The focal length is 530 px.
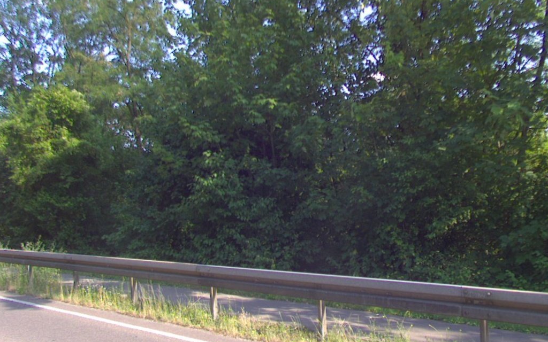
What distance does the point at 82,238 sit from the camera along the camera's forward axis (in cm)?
1894

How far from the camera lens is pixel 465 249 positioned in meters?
11.0

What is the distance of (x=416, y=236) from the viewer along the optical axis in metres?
9.49

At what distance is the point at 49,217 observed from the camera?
18.3 metres

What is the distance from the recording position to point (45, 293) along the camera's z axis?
10335mm

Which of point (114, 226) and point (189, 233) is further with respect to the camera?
point (114, 226)

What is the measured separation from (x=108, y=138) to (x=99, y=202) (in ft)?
8.00

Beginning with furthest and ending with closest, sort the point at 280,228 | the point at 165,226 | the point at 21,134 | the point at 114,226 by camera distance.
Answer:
the point at 114,226 → the point at 21,134 → the point at 165,226 → the point at 280,228

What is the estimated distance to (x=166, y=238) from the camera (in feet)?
47.0

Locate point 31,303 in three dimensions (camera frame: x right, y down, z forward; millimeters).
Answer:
(-4236, 2256, 9139)

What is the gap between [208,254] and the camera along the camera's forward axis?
13.0 metres

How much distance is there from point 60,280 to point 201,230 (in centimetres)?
394

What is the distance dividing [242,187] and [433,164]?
4.65 meters

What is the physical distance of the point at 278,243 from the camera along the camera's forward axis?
11.8 m

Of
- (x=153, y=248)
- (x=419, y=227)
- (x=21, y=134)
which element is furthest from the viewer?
(x=21, y=134)

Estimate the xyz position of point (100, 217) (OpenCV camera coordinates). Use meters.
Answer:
(-6.46, 1.71, 19.75)

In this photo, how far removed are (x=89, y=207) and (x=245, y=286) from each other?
13.2 metres

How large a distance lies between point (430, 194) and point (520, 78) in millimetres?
3000

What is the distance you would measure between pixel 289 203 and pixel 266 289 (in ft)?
18.4

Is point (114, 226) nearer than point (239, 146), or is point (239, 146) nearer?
point (239, 146)

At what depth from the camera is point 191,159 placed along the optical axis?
43.0 ft

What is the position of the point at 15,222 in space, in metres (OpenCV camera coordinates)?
(-9.88, 1.90, 20.22)

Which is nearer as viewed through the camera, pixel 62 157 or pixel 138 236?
pixel 138 236
